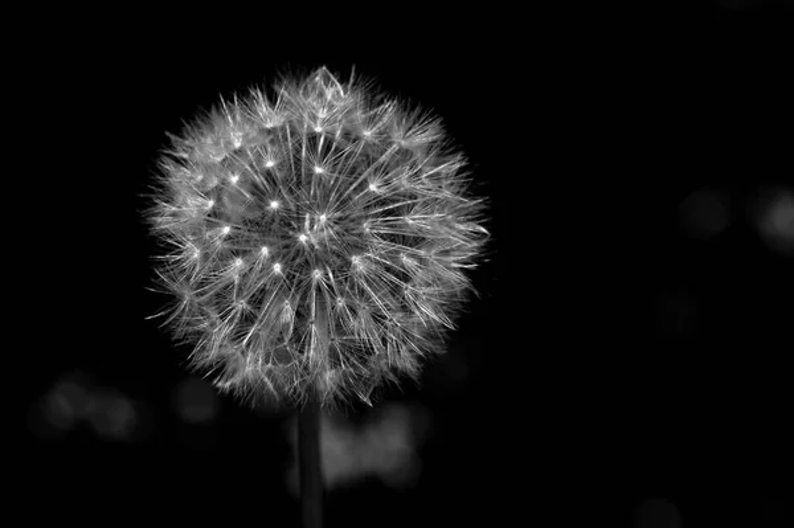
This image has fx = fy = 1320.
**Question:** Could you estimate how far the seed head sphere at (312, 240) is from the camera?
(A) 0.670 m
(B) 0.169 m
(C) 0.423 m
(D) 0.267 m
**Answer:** (B)

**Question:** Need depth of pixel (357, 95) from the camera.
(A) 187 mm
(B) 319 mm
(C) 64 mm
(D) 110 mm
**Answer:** (A)

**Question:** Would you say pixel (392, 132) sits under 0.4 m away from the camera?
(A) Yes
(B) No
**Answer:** (A)

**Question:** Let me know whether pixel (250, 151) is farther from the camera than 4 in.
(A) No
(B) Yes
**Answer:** (B)

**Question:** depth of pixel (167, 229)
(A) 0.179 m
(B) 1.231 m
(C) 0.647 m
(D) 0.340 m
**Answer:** (A)

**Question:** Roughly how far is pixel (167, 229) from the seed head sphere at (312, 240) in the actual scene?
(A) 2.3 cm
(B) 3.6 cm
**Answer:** (A)

